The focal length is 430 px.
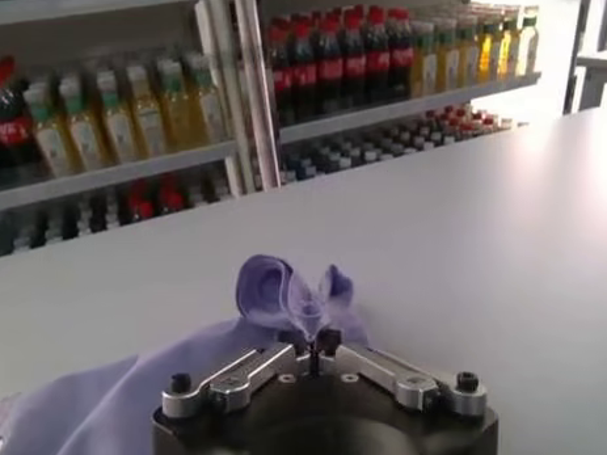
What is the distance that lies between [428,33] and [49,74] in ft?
3.21

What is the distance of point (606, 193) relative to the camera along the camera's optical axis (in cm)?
49.3

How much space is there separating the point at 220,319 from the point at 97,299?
0.426 feet

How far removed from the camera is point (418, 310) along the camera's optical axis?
346 mm

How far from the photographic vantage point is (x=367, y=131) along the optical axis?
1489 millimetres

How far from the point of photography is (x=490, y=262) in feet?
1.29

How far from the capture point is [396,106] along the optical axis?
3.924 ft

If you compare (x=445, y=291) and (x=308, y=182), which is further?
(x=308, y=182)

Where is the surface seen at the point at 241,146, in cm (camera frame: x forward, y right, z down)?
(104.6, -15.1, -19.6)

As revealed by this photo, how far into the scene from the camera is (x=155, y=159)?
99.9 cm

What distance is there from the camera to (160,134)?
3.282 feet

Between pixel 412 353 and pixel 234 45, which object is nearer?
pixel 412 353

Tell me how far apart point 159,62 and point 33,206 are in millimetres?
547

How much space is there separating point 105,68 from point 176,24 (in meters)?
0.30

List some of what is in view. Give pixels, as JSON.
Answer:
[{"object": "purple fabric", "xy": [290, 294]}]

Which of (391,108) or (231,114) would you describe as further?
(391,108)

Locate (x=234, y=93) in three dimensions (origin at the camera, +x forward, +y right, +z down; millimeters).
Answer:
(982, -160, -304)

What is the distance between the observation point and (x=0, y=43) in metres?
1.07
